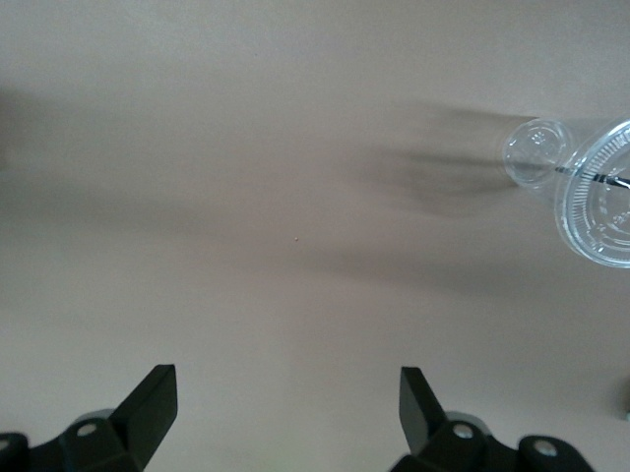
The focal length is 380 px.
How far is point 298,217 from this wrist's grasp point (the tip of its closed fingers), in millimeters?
239

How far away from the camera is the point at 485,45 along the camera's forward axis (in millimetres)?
324

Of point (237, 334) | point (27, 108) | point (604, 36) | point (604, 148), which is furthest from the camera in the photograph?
point (237, 334)

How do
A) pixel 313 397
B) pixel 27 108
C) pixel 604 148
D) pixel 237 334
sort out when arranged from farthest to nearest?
1. pixel 313 397
2. pixel 237 334
3. pixel 27 108
4. pixel 604 148

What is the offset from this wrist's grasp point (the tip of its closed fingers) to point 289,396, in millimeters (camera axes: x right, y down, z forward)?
(-24, 142, 317)

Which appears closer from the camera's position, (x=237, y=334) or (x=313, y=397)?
(x=237, y=334)

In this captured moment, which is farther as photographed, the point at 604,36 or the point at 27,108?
the point at 27,108

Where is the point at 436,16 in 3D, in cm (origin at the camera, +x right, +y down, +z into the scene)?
(10.0, -18.6, 31.7)

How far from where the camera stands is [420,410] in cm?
11.7

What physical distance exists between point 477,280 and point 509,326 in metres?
0.074

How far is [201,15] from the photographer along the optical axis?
0.323 meters

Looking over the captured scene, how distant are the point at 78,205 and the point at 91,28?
0.170 meters

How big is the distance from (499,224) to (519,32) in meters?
0.174

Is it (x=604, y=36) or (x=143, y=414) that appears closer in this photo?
(x=143, y=414)

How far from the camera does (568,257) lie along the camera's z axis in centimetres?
39.5

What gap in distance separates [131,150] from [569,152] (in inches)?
16.42

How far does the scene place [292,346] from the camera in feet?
1.478

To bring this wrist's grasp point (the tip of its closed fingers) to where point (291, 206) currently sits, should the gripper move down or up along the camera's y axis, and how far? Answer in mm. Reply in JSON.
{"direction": "up", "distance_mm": 92}

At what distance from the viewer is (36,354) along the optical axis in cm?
47.1

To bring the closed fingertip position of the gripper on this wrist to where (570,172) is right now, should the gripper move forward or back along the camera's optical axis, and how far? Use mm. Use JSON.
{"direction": "forward", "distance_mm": 62}

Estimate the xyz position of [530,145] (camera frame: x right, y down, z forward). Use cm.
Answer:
(19.9, -8.7, 35.3)

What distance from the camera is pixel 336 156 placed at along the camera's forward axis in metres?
0.364

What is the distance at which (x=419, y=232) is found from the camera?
0.390 metres

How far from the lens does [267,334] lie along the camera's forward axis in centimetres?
44.6

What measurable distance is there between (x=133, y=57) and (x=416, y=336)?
40.6 cm

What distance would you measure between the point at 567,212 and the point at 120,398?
0.537 meters

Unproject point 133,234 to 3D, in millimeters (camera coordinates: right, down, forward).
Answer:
(-196, -3, 404)
